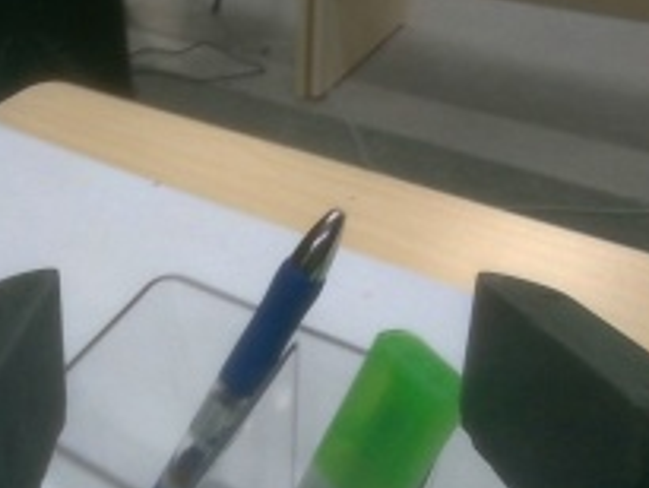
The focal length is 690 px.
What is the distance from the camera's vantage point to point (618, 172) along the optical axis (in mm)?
1619

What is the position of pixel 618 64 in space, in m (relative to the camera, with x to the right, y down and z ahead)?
(0.764, -0.473, 2.005)

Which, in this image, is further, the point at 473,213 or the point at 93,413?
the point at 473,213

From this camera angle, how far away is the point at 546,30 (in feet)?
7.08

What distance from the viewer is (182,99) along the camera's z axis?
71.02 inches

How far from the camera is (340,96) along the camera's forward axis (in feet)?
6.01

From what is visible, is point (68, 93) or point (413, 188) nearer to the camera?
point (413, 188)

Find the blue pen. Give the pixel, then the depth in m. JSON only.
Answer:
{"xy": [261, 343], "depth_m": 0.171}

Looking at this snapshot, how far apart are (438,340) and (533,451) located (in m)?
0.23

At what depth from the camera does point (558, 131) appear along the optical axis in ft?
5.71

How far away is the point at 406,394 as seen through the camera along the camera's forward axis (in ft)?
0.50

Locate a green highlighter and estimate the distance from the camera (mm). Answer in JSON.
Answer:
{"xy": [381, 419], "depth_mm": 157}

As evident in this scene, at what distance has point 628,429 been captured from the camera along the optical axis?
0.243 feet

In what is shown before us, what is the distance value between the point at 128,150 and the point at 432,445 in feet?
1.18

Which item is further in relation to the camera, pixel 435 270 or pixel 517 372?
pixel 435 270

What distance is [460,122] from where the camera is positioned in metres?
1.76

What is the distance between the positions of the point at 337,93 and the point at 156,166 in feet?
4.73

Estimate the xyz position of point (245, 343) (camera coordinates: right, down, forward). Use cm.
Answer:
(-2.0, 2.5, 17.3)

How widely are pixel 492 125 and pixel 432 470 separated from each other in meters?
1.67
